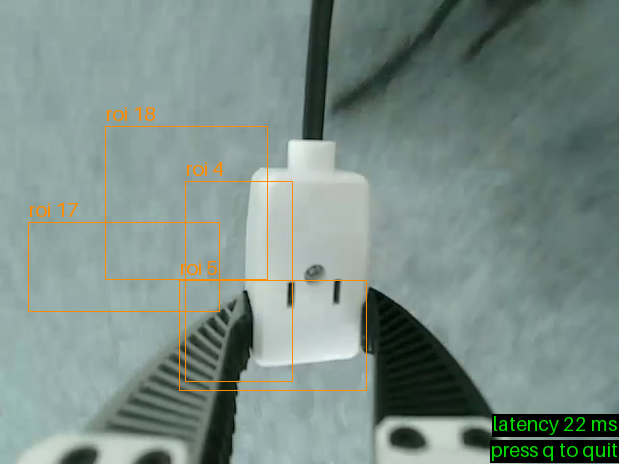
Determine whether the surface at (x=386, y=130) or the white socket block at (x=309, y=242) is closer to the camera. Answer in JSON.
{"estimate": "white socket block at (x=309, y=242)"}

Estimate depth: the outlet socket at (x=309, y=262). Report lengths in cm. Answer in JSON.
{"estimate_cm": 11.8}

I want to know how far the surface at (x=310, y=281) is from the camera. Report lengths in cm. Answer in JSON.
{"estimate_cm": 11.9}

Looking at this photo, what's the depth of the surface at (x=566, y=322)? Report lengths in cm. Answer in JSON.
{"estimate_cm": 21.2}

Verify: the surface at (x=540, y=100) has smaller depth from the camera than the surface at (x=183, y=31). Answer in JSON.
{"estimate": true}

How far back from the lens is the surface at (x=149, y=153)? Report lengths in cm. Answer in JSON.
{"estimate_cm": 26.8}

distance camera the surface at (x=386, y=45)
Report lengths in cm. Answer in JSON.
{"estimate_cm": 21.7}

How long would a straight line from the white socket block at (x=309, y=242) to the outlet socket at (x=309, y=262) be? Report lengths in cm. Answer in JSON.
{"estimate_cm": 0.6}

